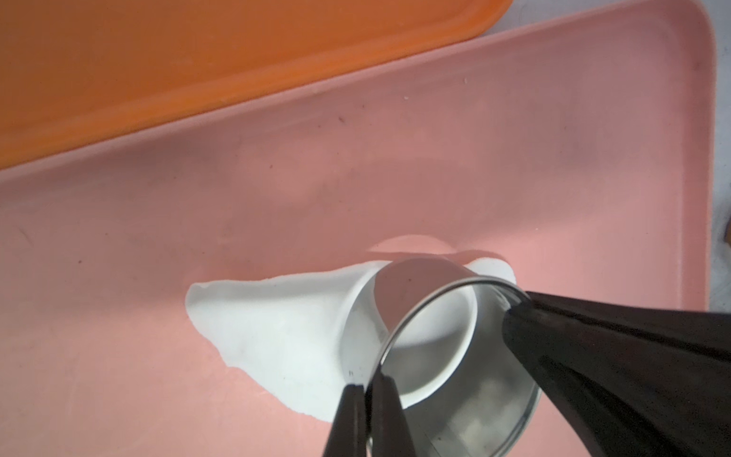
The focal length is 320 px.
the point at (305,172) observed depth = 11.7 cm
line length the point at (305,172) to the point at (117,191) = 6.2 cm
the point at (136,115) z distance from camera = 9.4 cm
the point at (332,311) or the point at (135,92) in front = the point at (135,92)
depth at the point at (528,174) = 15.4 cm
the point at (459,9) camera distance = 12.4 cm
